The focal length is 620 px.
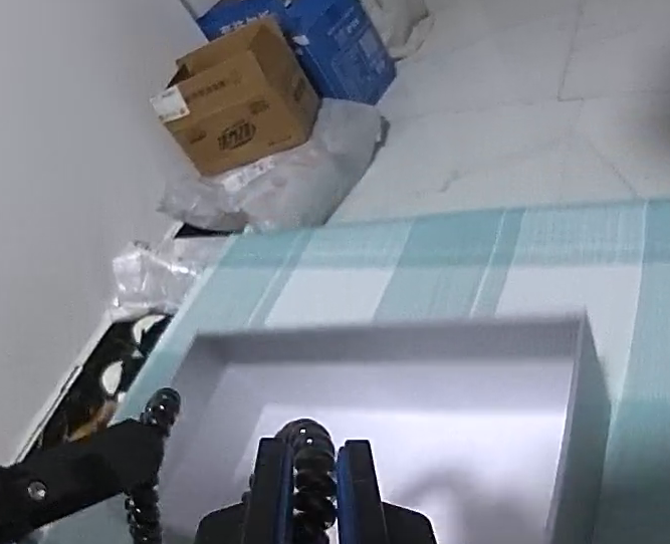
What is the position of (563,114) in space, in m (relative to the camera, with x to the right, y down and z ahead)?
(0.434, -0.301, 1.098)

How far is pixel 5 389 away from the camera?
102.1 cm

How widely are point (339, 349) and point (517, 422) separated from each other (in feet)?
0.27

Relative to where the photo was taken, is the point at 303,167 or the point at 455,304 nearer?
the point at 455,304

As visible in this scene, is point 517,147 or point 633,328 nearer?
point 633,328

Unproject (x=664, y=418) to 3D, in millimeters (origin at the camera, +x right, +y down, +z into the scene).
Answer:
(129, 56, 213)

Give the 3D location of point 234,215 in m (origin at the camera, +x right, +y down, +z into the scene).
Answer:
(-0.197, -0.112, 1.206)

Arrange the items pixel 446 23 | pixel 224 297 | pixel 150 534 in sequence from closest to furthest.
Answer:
pixel 150 534 → pixel 224 297 → pixel 446 23

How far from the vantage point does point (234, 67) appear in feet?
3.64

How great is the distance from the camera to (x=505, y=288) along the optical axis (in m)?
0.30

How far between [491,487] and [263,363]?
0.12 meters

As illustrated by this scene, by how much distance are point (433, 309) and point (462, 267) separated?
0.03 metres

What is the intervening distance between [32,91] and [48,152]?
0.408 ft

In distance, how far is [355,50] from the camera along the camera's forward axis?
1.38 metres

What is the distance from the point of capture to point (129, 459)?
15.7 cm

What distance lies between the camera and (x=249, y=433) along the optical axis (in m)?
0.31

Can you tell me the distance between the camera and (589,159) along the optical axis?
98.3cm

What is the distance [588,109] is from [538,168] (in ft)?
0.60

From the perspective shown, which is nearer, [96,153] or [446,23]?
[96,153]

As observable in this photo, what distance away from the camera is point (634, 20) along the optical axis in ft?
4.00

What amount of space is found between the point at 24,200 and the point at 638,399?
1103 mm

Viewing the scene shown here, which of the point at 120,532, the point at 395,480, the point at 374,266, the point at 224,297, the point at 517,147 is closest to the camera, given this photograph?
the point at 395,480

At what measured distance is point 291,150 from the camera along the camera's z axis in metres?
1.21
